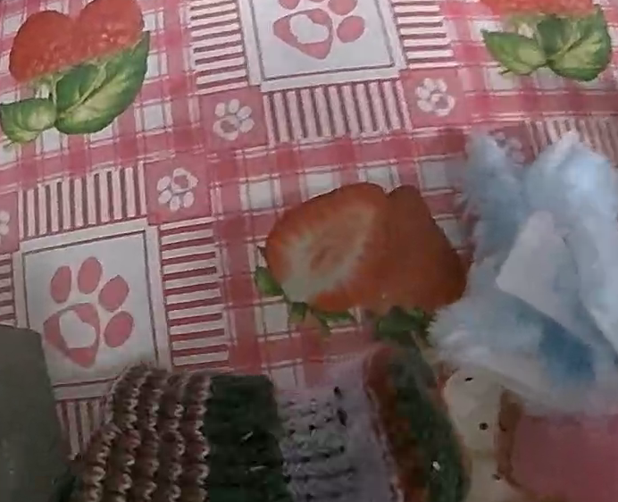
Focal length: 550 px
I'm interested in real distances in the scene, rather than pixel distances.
(1) How far does the point at column 532, row 35 sit from the point at column 510, row 287? A rough figure will do.
Solution: The actual distance between the point at column 510, row 287 and the point at column 532, row 35 is close to 17 cm.
(2) How much distance separates the camera from the point at column 510, row 287? A rough figure will do.
Solution: The range from the camera to the point at column 510, row 287 is 15 cm.
(3) How long would a straight line from the point at column 578, row 439 to the point at column 427, row 74 be? A rough figure will do.
Solution: The vector from the point at column 578, row 439 to the point at column 427, row 74 has a length of 17 cm.
